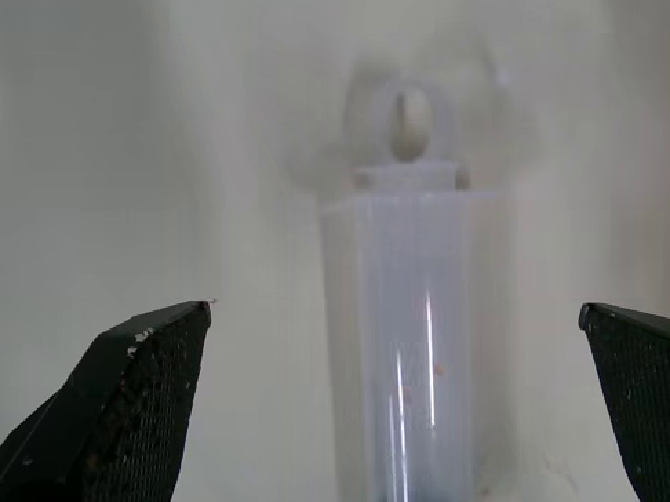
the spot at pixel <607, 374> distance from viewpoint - 9.3 cm.
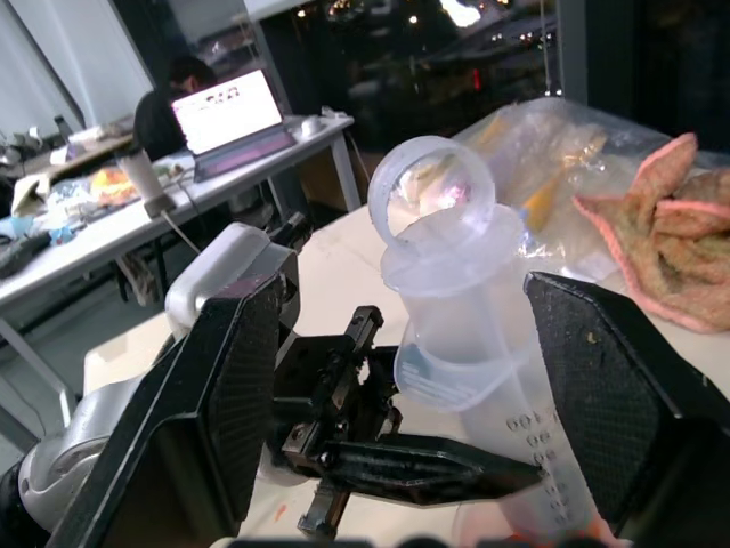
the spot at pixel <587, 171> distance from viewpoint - 55.6 cm.
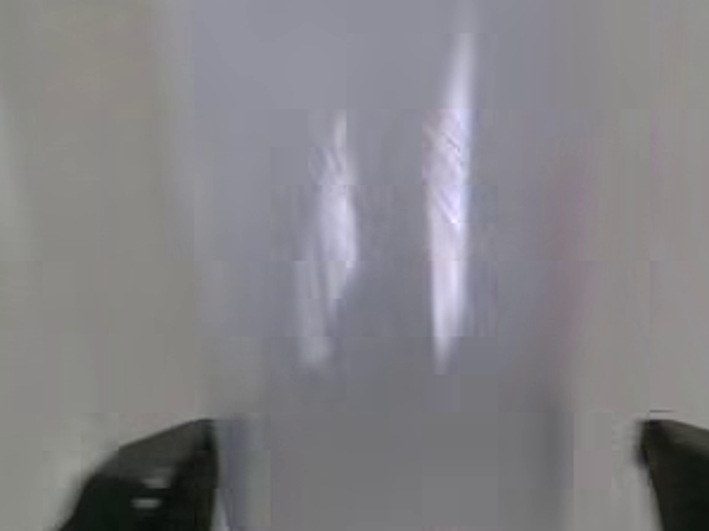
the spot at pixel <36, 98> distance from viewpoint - 11.4 cm.
